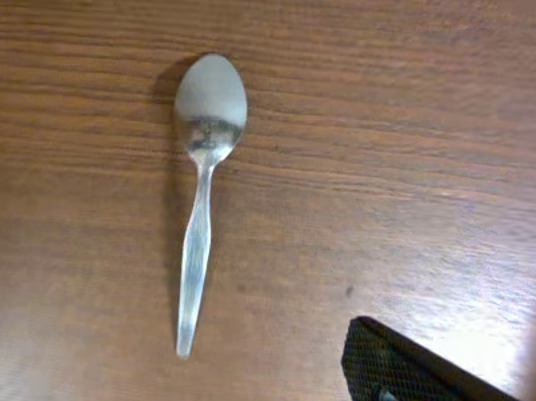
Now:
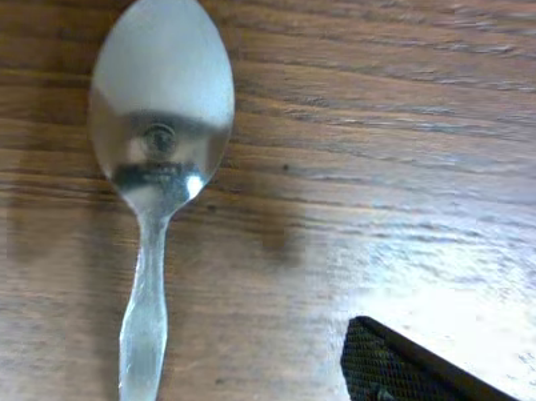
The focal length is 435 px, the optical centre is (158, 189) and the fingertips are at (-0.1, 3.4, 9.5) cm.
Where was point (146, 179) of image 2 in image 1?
[200, 148]
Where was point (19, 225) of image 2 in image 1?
[124, 181]
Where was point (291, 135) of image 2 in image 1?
[278, 129]
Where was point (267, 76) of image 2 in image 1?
[264, 97]
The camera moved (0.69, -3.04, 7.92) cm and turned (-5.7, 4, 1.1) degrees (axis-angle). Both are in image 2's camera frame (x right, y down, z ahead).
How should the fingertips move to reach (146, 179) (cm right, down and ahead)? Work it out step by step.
In image 1: (200, 148)
Lens distortion: small
Without the rotation = (200, 148) rotated by (5.7, -4, -1.1) degrees = (169, 104)
Shift in y = 104 - 179 = -75 px
Pixels from centre = 104 - 189 = -85 px
Depth = (focal length × move down - pixels from centre × move ahead) / shift = (435 × (-3.04) - (-85) × 7.92) / (-75) = (-1322.4 - (-673.2)) / (-75) = -649.2 / (-75) = 8.7 cm
Right of the camera = (x - centre x) × depth / focal length = (146 - 158) × 8.7 / 435 = -0.2 cm
Down from the camera = (y - centre y) × depth / focal length = (179 - 189) × 8.7 / 435 = -0.2 cm
From the fingertips = (right, down, depth) - fingertips = (-0.2, -0.2, 8.7) - (-0.1, 3.4, 9.5) = (-0.1, -3.6, -0.8) cm
Would closing now pinch that exact spot? no
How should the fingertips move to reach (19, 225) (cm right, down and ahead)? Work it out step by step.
In image 1: (124, 181)
Lens distortion: small
Without the rotation = (124, 181) rotated by (5.7, -4, -1.1) degrees = (92, 138)
Shift in y = 138 - 225 = -87 px
Pixels from centre = 138 - 189 = -51 px
Depth = (focal length × move down - pixels from centre × move ahead) / shift = (435 × (-3.04) - (-51) × 7.92) / (-87) = (-1322.4 - (-403.92)) / (-87) = -918.48 / (-87) = 10.6 cm
Right of the camera = (x - centre x) × depth / focal length = (19 - 158) × 10.6 / 435 = -3.4 cm
Down from the camera = (y - centre y) × depth / focal length = (225 - 189) × 10.6 / 435 = 0.9 cm
From the fingertips = (right, down, depth) - fingertips = (-3.4, 0.9, 10.6) - (-0.1, 3.4, 9.5) = (-3.3, -2.5, 1.1) cm
Would closing now pinch that exact spot? no
